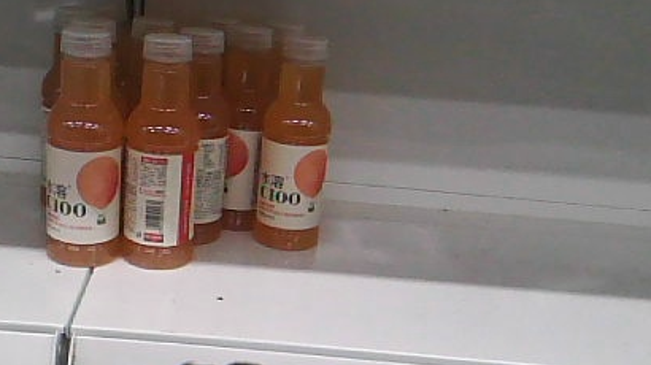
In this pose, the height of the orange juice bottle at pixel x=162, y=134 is 19.0 centimeters.
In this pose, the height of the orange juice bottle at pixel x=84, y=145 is 19.1 centimeters.
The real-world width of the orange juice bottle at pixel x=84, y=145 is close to 6.2 centimeters.
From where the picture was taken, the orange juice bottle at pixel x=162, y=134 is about 64.5 centimeters away.
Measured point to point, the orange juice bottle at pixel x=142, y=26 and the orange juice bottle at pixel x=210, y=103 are 9.0 centimeters apart.
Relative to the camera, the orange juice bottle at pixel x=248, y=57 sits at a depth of 73.8 centimeters.
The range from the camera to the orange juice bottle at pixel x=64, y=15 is 81.0 centimeters.
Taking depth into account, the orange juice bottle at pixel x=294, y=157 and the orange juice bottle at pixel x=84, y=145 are 19.3 centimeters apart.
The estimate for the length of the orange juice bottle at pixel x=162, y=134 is 19.8 centimeters.
